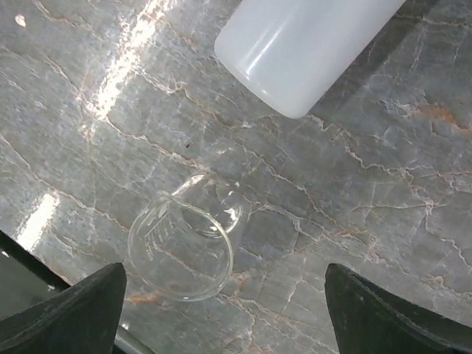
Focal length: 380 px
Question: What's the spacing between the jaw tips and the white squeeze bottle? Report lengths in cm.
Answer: 10.6 cm

